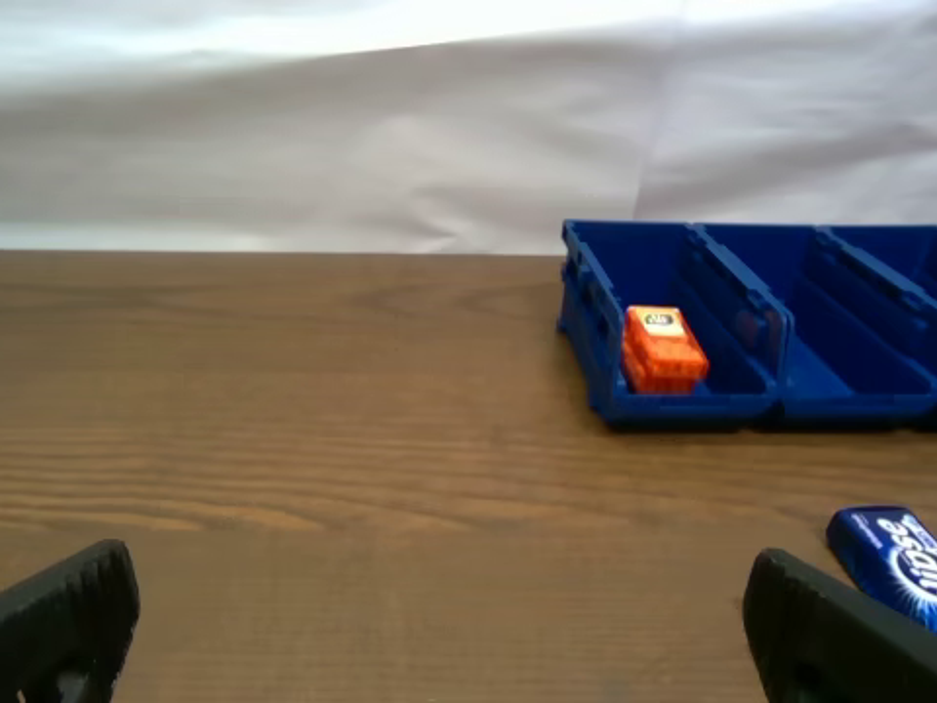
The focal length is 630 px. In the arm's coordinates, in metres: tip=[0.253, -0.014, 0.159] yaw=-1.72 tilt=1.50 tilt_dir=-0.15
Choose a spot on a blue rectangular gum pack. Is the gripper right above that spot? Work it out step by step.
Blue rectangular gum pack: pixel (902, 569)
Where the gripper would land: below the image
Error right in the image ~ 0.205 m
Error up in the image ~ 0.137 m
Image right, in the arm's axes = (cos(yaw), sin(yaw)) = (cos(-1.72), sin(-1.72)) = (-0.149, -0.989)
Image up, in the arm's axes = (-sin(yaw), cos(yaw)) = (0.989, -0.149)
Move = error right * image right + error up * image up = 0.205 * (-0.149, -0.989) + 0.137 * (0.989, -0.149) = (0.105, -0.223) m
New position = tip + move = (0.253, -0.014) + (0.105, -0.223) = (0.358, -0.237) m
Length of the move = sqrt(0.105**2 + (-0.223)**2) = 0.246 m
Lined up (within 0.02 m)? 0.246 >= 0.02, so no
